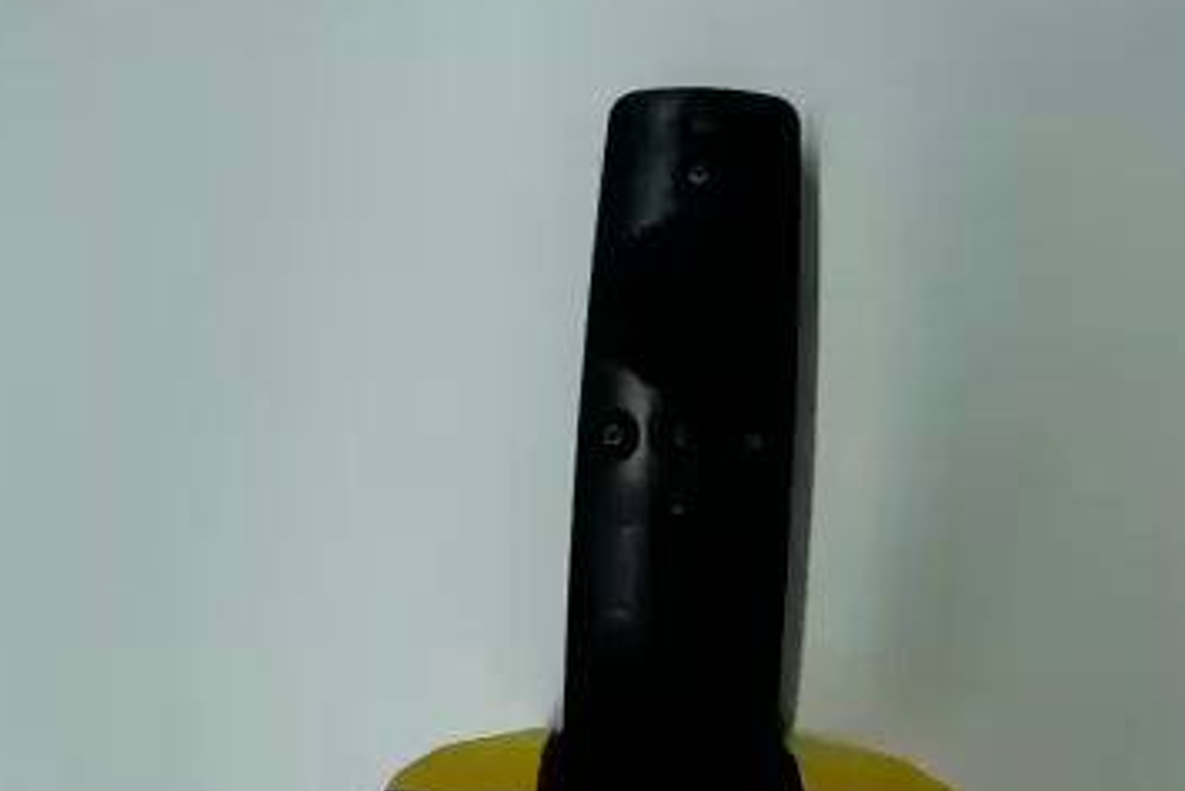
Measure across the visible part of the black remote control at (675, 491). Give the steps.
Physical size: about 3.5 cm
Endpoints: (576, 483), (789, 501)
Size in the image = sqrt((789 - 576)^2 + (501 - 483)^2) = 214 px
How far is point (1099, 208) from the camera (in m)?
0.135
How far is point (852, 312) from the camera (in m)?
0.134
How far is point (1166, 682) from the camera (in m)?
0.120
